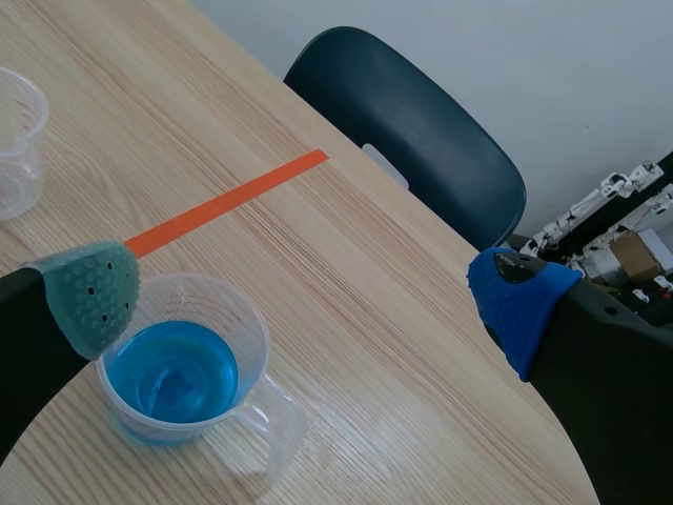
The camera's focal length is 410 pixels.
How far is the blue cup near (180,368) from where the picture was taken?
I'd say 29.2 cm.

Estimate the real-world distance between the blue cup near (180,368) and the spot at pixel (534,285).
About 26.7 cm.

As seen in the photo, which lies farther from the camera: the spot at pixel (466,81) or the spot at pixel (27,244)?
The spot at pixel (466,81).

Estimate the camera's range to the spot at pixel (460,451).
Depth: 36.3 cm.

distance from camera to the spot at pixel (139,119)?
I'd estimate 43.3 cm.

